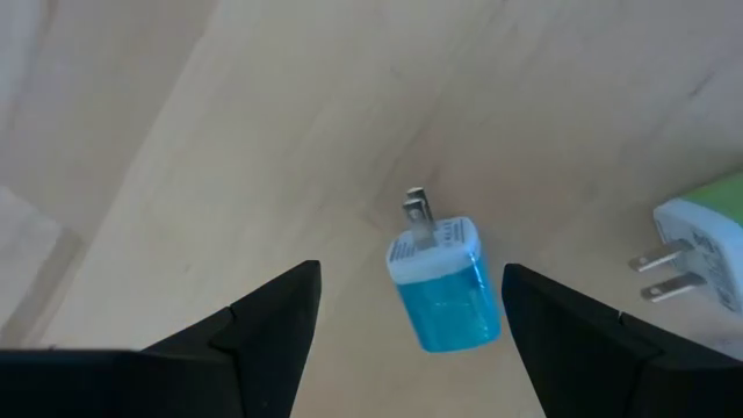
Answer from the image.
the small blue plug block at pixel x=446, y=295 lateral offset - 0.012 meters to the right
